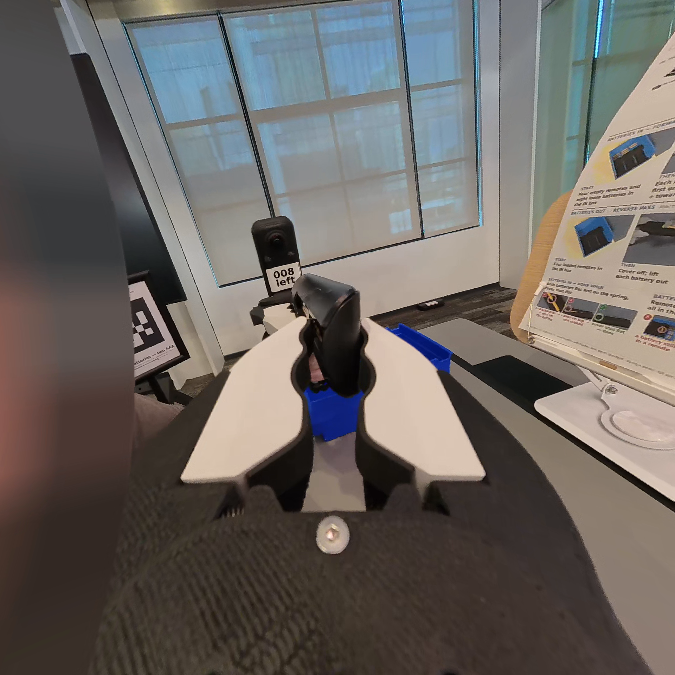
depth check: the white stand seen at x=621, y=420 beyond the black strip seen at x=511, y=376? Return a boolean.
false

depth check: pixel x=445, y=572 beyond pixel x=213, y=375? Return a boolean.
false

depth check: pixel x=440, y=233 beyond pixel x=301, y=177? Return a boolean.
true

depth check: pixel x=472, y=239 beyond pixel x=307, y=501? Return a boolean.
true

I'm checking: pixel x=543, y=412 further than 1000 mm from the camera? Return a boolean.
false

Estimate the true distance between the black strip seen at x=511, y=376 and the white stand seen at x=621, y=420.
Best guess: 185 mm.

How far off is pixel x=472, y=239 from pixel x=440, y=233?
Around 380 mm.

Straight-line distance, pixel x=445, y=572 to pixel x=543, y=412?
Somewhere around 552 mm.

